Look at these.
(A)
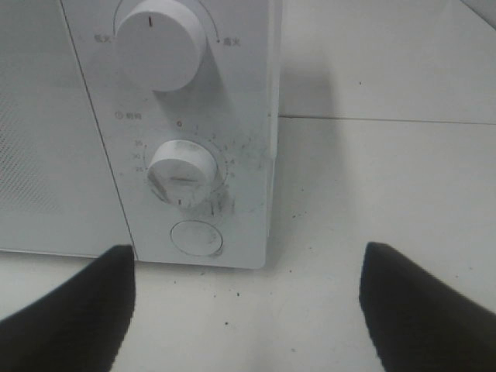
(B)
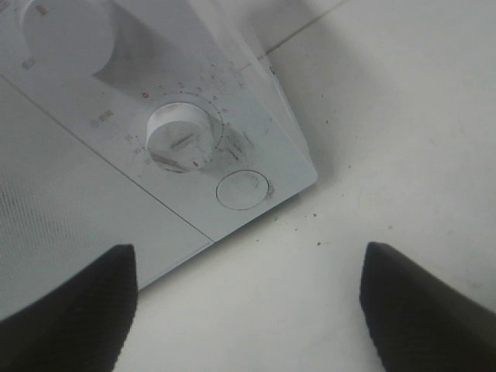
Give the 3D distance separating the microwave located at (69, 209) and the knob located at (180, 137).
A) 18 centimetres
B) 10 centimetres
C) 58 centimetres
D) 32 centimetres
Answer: B)
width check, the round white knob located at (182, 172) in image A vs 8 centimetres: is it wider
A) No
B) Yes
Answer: A)
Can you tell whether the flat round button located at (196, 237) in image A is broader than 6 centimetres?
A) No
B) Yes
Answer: A)
